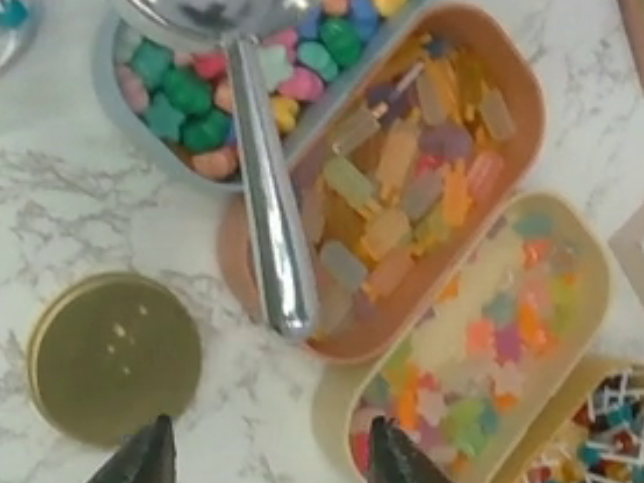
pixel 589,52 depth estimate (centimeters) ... 55.8
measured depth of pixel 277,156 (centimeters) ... 21.5
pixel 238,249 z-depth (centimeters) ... 44.9
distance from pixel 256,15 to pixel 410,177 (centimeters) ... 28.5
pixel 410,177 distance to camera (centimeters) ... 48.0
